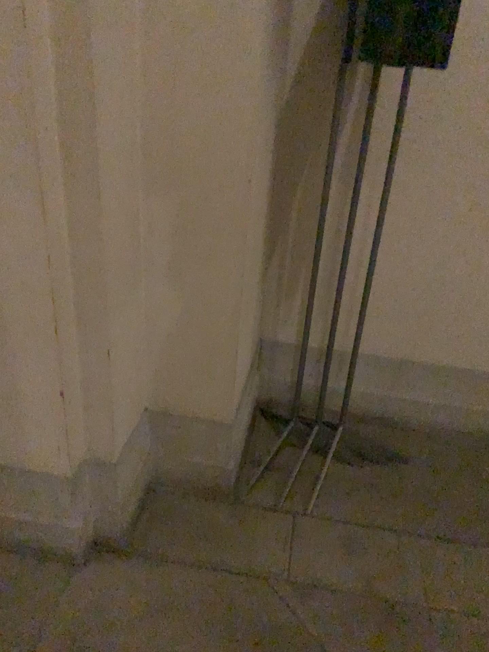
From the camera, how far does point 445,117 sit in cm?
180

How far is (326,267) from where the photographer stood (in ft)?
6.86

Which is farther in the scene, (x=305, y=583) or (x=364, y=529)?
(x=364, y=529)

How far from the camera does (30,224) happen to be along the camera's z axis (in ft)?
3.90

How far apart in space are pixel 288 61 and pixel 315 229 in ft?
1.93

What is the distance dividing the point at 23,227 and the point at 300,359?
1.25 meters

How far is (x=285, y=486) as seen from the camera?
1.99m

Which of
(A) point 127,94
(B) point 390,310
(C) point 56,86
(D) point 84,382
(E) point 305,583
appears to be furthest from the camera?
(B) point 390,310

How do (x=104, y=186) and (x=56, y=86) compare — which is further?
(x=104, y=186)

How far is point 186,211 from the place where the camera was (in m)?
1.47

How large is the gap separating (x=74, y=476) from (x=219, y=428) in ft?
1.60

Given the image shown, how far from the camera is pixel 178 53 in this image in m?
1.29

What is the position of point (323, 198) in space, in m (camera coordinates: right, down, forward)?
(0.29, -0.44, 1.97)

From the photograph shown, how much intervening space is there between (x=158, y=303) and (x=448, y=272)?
3.68ft

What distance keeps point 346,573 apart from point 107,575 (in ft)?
2.43

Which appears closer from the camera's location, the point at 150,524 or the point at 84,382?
the point at 84,382

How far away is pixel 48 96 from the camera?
1096 millimetres

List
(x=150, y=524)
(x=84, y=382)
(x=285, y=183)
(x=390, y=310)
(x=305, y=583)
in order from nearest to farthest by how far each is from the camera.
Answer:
1. (x=84, y=382)
2. (x=305, y=583)
3. (x=150, y=524)
4. (x=285, y=183)
5. (x=390, y=310)

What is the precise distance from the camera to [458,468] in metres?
2.17

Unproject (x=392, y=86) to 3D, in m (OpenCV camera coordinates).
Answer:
(0.50, -0.78, 1.81)

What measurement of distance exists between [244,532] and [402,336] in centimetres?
98

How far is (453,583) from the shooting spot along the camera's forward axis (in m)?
1.69

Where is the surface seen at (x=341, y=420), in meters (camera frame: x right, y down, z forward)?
(0.38, 0.40, 2.12)
